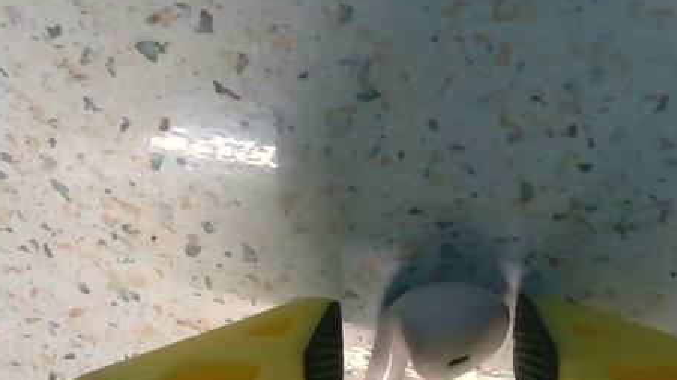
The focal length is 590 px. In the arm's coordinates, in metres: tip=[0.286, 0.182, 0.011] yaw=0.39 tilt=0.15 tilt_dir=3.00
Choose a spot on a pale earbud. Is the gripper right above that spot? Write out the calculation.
Pale earbud: pixel (452, 325)
Going straight down, the gripper lands at: (428, 326)
Gap right in the picture ≈ 0.004 m
Gap up in the picture ≈ 0.005 m
Picture right, in the arm's axes = (cos(yaw), sin(yaw)) = (cos(0.39), sin(0.39)) = (0.925, 0.380)
Picture up, in the arm's axes = (-sin(yaw), cos(yaw)) = (-0.380, 0.925)
Move = gap right * picture right + gap up * picture up = 0.004 * (0.925, 0.380) + 0.005 * (-0.380, 0.925) = (0.002, 0.006) m
Goal = tip + move = (0.286, 0.182) + (0.002, 0.006) = (0.288, 0.188) m
Length of the move = sqrt(0.002^2 + 0.006^2) = 0.006 m
Lined up (within 0.02 m)? 0.006 < 0.02, so yes
